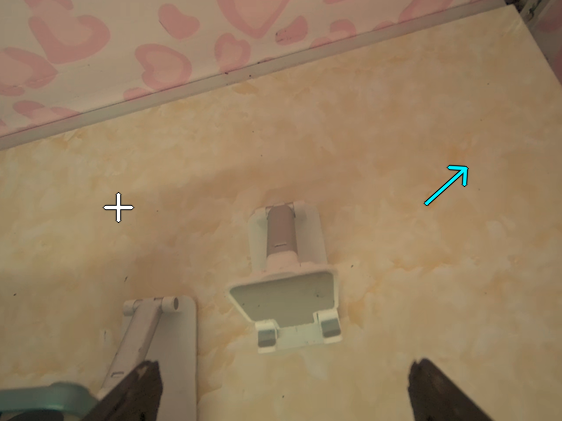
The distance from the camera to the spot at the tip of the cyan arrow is 26.6 centimeters.
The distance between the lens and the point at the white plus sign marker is 29.8 centimeters.
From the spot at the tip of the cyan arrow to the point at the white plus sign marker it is 33.4 centimeters.
